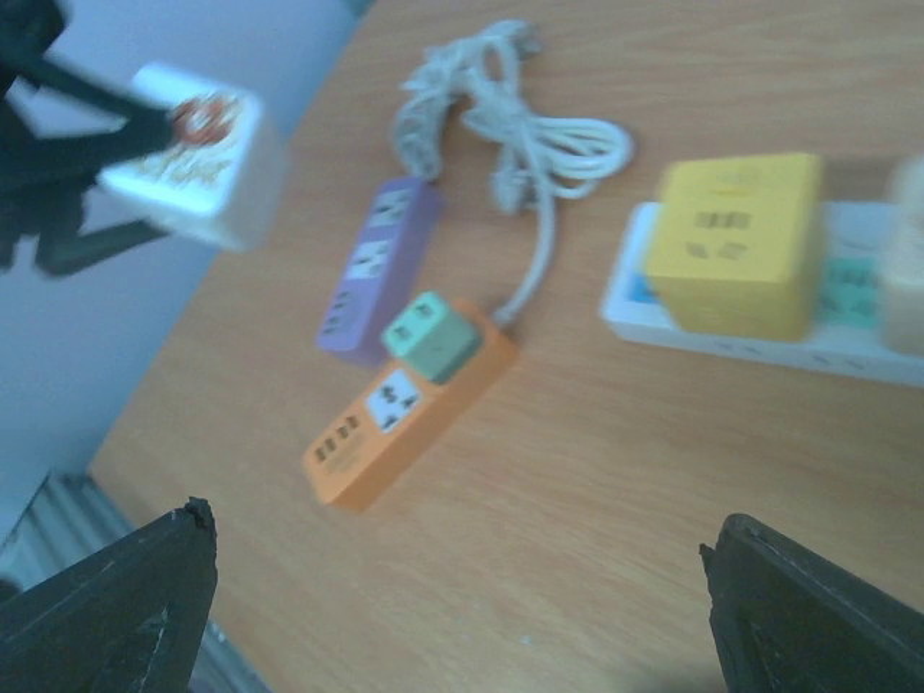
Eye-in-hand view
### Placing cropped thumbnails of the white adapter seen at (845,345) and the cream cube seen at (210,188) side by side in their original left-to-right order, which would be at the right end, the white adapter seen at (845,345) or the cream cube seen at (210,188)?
the white adapter

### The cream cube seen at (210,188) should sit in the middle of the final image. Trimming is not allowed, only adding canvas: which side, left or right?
left

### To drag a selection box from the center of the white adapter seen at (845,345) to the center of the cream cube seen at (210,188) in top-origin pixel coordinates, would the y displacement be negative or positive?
negative

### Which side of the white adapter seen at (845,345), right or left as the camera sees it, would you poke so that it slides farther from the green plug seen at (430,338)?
left

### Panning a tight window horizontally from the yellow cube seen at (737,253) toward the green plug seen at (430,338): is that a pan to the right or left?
left

